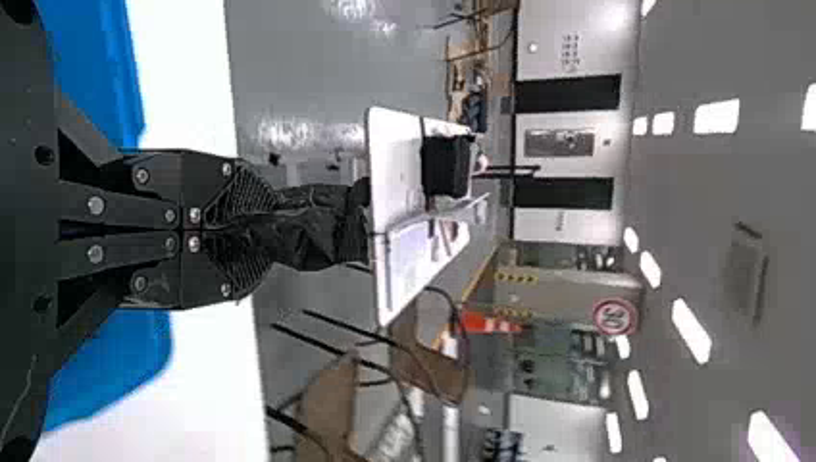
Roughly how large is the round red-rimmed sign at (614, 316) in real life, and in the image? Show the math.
Physical span ≈ 45.1 cm
Edges: (593, 316), (637, 316)
Apparent span = 637 - 593 = 44 px
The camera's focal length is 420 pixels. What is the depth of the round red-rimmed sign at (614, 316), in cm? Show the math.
Depth = focal length · physical span / apparent span = 420 · 45.1 / 44 = 430.5 cm
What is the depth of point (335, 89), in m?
2.282
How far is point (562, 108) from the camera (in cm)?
954.8
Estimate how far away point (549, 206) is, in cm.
991.0
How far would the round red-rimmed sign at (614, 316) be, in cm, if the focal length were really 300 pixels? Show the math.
Depth = focal length · physical span / apparent span = 300 · 45.1 / 44 = 307.5 cm
